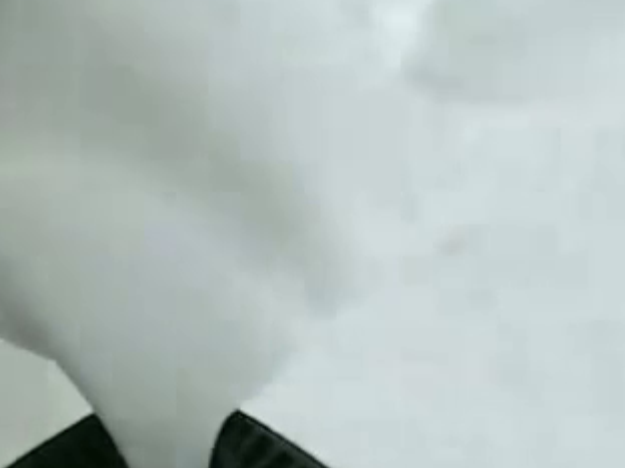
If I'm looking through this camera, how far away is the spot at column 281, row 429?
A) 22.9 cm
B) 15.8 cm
B) 15.8 cm

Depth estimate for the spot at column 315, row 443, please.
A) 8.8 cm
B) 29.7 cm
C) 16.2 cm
C) 16.2 cm

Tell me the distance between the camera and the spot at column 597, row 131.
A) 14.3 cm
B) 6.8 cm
A) 14.3 cm

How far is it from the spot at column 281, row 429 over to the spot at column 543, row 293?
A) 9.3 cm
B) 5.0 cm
B) 5.0 cm

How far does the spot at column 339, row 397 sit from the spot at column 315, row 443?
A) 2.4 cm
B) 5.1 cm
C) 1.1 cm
C) 1.1 cm

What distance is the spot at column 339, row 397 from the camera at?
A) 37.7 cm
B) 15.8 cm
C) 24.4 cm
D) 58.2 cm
B) 15.8 cm

